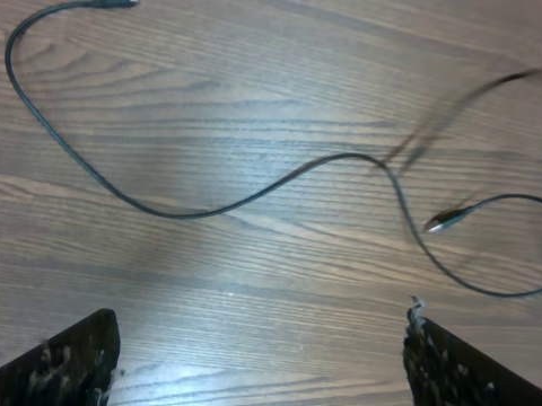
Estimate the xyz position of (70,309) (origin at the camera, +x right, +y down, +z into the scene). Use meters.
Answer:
(-0.189, 0.101, 0.342)

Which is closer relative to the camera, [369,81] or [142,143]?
[142,143]

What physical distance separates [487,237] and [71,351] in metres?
0.46

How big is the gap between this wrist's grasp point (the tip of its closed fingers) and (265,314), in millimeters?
297

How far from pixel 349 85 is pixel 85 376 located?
1.173 feet

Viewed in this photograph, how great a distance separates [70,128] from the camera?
0.33 metres

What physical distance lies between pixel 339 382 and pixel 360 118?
28.8 centimetres

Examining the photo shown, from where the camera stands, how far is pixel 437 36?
39.0cm

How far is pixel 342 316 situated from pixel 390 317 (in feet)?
0.19

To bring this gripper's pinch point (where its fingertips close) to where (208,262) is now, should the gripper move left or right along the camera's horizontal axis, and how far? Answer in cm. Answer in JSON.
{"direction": "left", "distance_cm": 6.1}

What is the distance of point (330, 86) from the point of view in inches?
14.65

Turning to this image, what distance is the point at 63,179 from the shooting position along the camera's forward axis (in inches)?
13.04

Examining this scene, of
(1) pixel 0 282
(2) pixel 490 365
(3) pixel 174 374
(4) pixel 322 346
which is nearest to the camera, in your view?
(2) pixel 490 365

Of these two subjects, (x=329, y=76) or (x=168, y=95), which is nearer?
(x=168, y=95)

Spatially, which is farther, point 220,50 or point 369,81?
point 369,81

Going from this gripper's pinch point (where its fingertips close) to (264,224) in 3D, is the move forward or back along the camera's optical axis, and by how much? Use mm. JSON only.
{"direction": "forward", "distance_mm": 277}

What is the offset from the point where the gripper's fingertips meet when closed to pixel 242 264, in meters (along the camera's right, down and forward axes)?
(-0.027, 0.028, 0.275)

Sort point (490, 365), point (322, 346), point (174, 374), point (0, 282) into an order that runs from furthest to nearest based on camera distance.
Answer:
1. point (322, 346)
2. point (174, 374)
3. point (0, 282)
4. point (490, 365)

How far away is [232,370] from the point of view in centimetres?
37.9

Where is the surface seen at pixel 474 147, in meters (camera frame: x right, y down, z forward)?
(0.229, -0.063, 0.411)

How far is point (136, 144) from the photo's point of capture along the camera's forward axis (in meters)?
0.34

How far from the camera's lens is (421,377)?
0.09 m

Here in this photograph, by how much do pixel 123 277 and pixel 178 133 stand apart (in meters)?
0.15

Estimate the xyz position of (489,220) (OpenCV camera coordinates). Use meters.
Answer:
(0.253, 0.020, 0.423)

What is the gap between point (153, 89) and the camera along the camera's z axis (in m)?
0.34

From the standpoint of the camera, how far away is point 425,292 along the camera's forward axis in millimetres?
415
